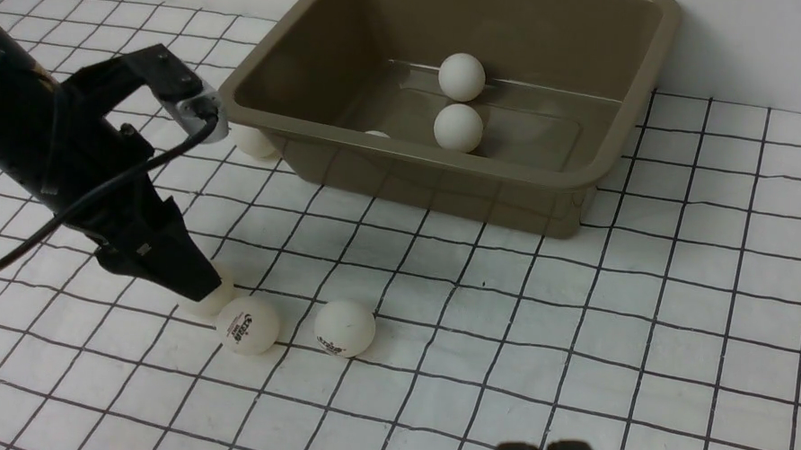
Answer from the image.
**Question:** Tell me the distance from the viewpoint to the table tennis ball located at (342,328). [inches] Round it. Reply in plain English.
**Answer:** Relative to the camera, the table tennis ball located at (342,328) sits at a depth of 21 in.

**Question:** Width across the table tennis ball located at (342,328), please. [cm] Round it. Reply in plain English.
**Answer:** The real-world width of the table tennis ball located at (342,328) is close to 4 cm.

